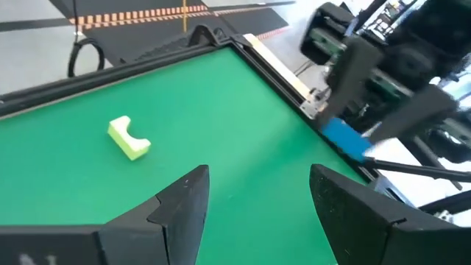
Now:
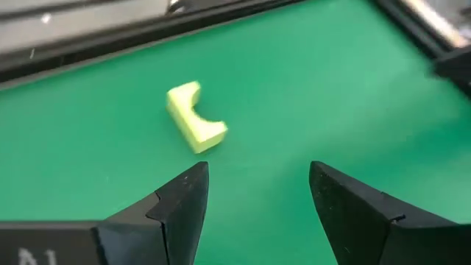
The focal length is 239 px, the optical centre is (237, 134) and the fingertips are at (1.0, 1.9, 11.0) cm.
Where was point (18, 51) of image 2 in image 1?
out of view
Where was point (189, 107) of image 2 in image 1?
[125, 131]
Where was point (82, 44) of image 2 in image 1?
[38, 94]
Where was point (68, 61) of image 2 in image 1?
[28, 105]
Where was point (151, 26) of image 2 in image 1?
[88, 80]
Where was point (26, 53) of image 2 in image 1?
out of view
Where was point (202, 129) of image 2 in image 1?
[135, 144]
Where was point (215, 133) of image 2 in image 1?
[143, 146]
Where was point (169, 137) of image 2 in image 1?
[111, 151]
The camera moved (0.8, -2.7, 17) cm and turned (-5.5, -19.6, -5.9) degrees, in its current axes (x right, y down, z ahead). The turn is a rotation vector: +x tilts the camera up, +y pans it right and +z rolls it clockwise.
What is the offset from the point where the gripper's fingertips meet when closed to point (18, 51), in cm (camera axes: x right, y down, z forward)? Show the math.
In image 1: out of view, so can't triangulate
Depth ≈ 22.0 cm
Right of the camera ≈ -20.4 cm
Down from the camera ≈ -7.8 cm
Offset = (right, down, depth) - fingertips = (-20.4, -7.8, 22.0) - (1.0, 1.9, 11.0) = (-21.4, -9.7, 11.0) cm
Between the fingers? no
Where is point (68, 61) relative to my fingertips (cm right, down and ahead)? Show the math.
In image 1: (28, 105)
Lens distortion: small
Without the rotation = (28, 105) rotated by (5.5, 19.6, 5.9) degrees = (144, 75)
Disparity in x = 144 - 68 = 76 px
Pixels from centre = 144 - 237 = -93 px
Depth = (focal length × move right - pixels from centre × move ahead) / disparity = (239 × 0.8 - (-93) × 17) / 76 = (191.2 - (-1581)) / 76 = 1772.2 / 76 = 23.3 cm
Right of the camera ≈ -16.7 cm
Down from the camera ≈ -7.3 cm
Offset = (right, down, depth) - fingertips = (-16.7, -7.3, 23.3) - (1.0, 1.9, 11.0) = (-17.7, -9.2, 12.3) cm
Between the fingers? no
